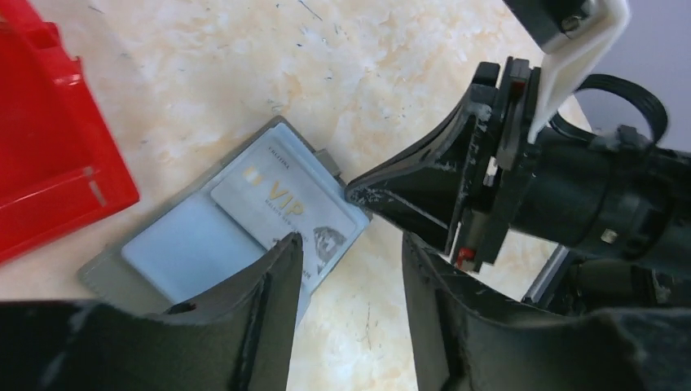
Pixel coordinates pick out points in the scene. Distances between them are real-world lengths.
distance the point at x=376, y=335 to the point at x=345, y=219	0.089 meters
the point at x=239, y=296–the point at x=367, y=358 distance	0.192 meters
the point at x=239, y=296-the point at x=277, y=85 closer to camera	The point at x=239, y=296
